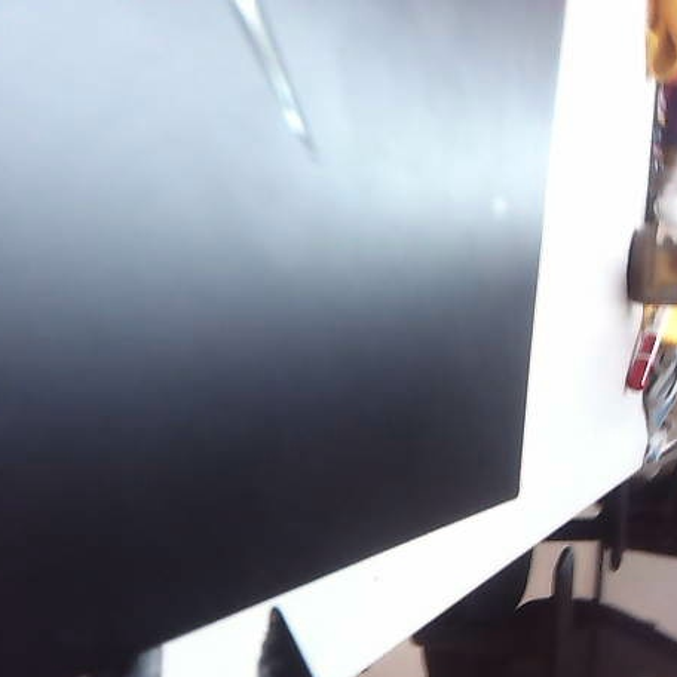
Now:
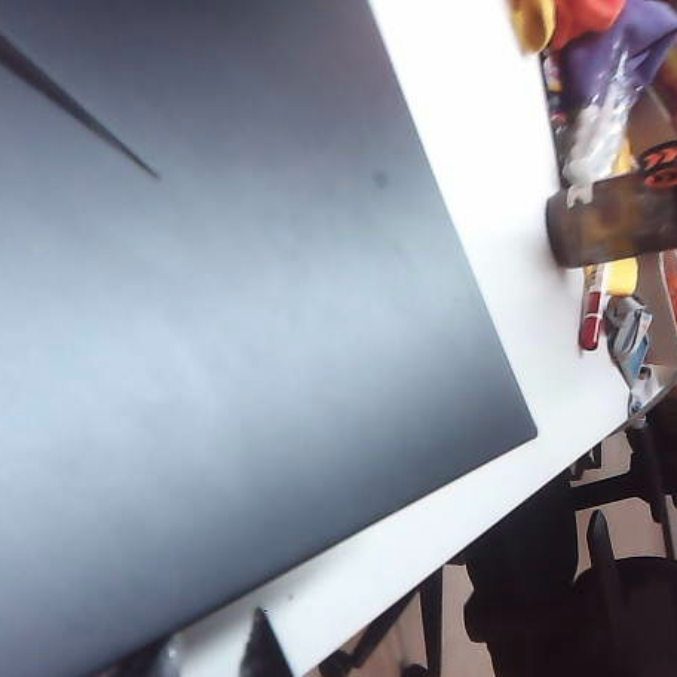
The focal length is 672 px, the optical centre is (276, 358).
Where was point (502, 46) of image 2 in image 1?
[632, 59]
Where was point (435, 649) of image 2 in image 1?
hidden
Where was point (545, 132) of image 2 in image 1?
[644, 160]
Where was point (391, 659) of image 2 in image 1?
hidden
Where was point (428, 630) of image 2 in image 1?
hidden
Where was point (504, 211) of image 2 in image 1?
[601, 231]
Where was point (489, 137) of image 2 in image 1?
[606, 149]
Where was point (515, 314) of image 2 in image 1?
[588, 340]
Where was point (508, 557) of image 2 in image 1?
hidden
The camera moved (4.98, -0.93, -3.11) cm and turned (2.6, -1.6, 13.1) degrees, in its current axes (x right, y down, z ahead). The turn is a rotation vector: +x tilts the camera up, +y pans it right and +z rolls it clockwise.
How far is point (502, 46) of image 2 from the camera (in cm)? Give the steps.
Same point in image 1: (632, 59)
Lens distortion: small
Corrected for the turn = (632, 59) rotated by (-2.6, 1.6, -13.1) degrees = (575, 17)
Parallax in x = 575 - 502 = 73 px
Pixels from centre = 575 - 276 = 299 px
Depth = (focal length * move right - pixels from centre * move ahead) / parallax = (672 * 4.98 - 299 * (-3.11)) / 73 = (3346.56 - (-929.89)) / 73 = 4276.45 / 73 = 58.6 cm
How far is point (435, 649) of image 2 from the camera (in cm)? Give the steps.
Same point in image 1: hidden, so can't triangulate
Estimated depth ≈ 165.7 cm
